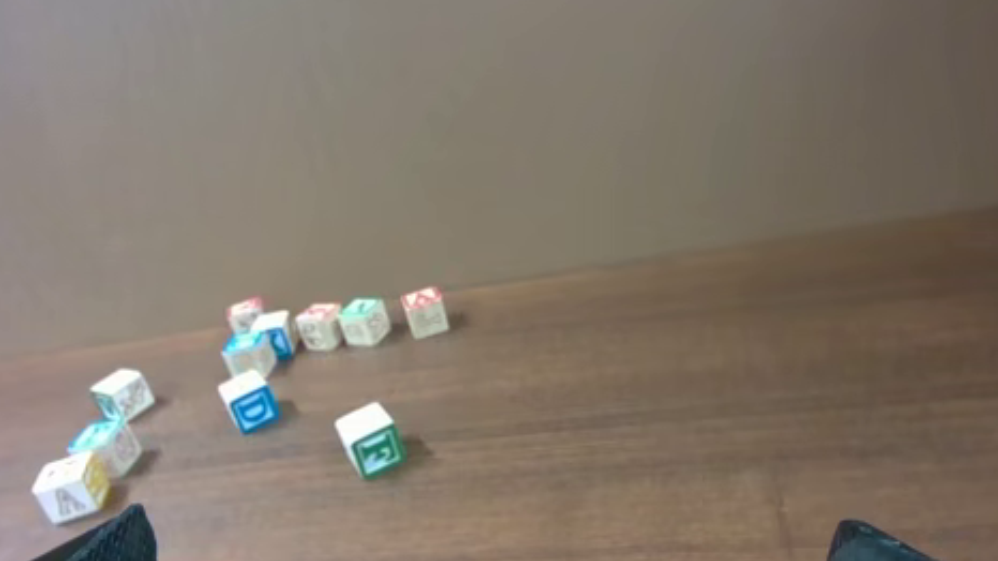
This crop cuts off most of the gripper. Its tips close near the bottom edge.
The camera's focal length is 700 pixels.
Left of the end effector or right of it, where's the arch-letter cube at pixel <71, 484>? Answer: Left
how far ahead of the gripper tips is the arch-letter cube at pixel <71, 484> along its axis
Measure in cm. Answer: 27.4 centimeters
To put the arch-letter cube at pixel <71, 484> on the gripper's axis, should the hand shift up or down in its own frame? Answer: Down
